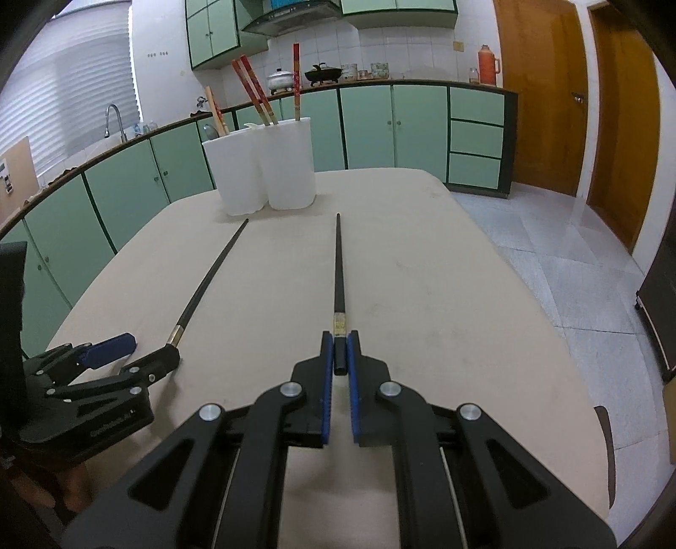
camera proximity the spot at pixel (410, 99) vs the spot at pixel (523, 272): The spot at pixel (523, 272)
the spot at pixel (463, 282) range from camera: 19.7 cm
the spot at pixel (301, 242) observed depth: 27.4 cm
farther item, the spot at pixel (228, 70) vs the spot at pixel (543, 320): The spot at pixel (228, 70)
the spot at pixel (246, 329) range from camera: 18.4 cm
